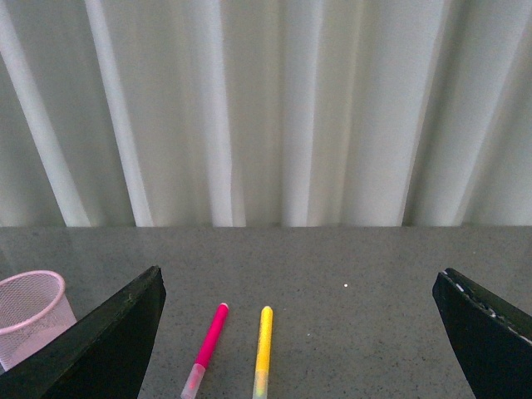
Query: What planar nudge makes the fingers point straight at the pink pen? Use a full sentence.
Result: Pointing the fingers straight at the pink pen calls for a shift of 0.09 m to the left and 0.28 m down.
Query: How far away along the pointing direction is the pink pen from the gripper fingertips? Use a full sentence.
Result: The gripper's remaining advance to be level with the pink pen is 0.15 m.
